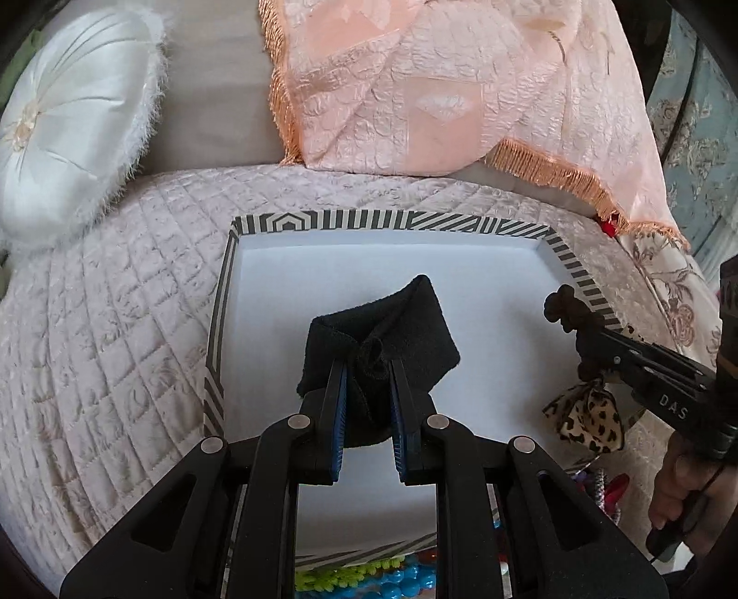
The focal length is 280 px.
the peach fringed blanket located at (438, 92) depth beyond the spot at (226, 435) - 14.2 cm
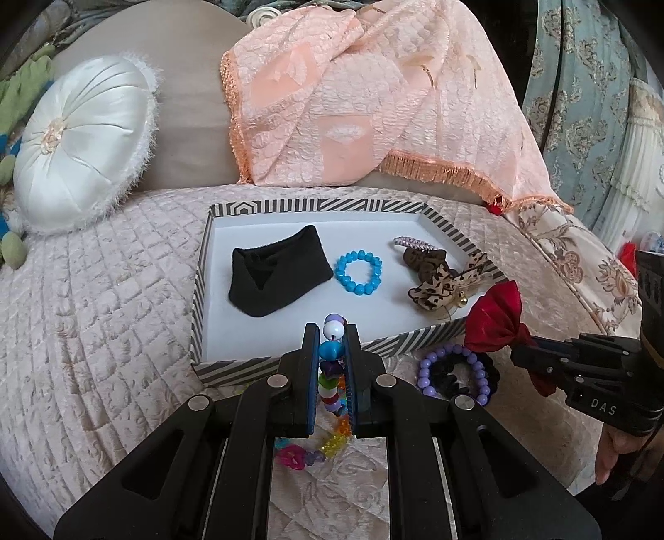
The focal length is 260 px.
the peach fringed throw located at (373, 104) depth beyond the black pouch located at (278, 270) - 20.4 cm
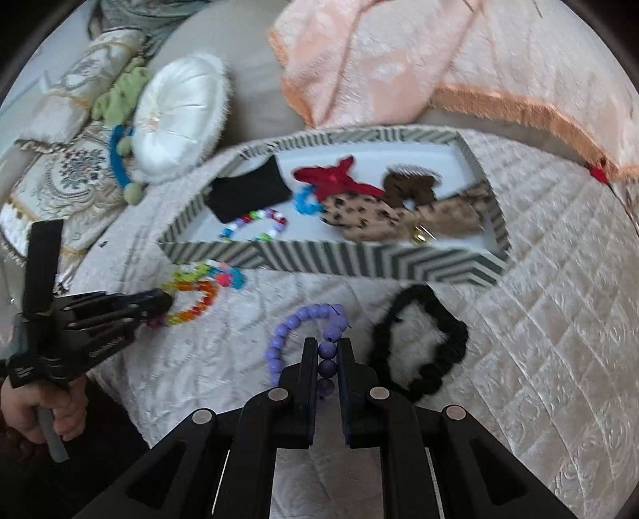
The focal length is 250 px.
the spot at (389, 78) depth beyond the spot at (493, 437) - 25.7 cm
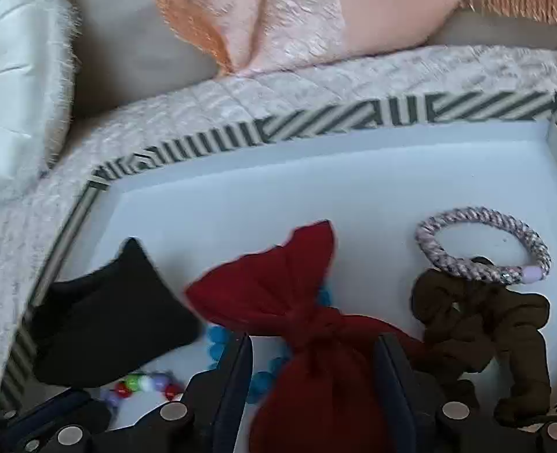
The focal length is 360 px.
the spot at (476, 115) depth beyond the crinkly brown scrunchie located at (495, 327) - 6.9 cm
